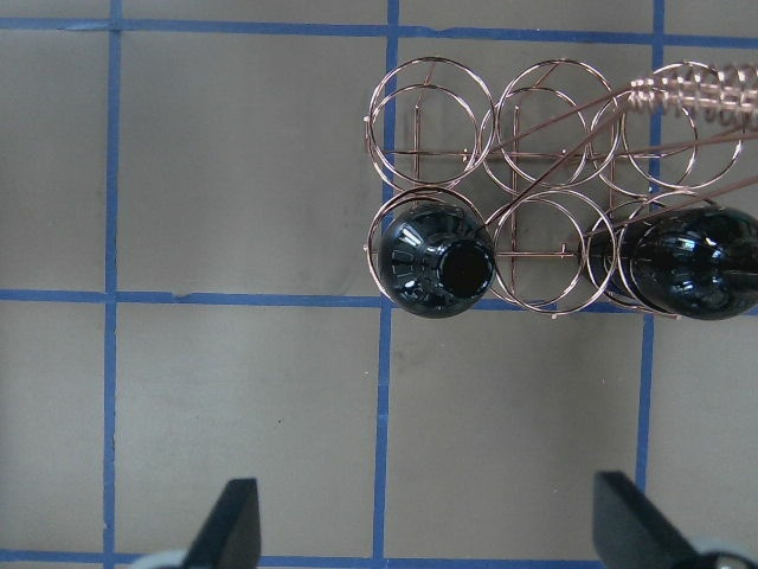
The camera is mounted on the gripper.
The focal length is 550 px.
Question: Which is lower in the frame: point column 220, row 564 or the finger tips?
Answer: point column 220, row 564

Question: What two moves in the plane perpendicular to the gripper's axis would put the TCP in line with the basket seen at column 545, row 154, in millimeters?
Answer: right: 132 mm / up: 142 mm

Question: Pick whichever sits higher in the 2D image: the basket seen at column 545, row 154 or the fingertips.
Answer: the basket seen at column 545, row 154

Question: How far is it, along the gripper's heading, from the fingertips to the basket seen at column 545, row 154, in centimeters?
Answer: 33.9 cm

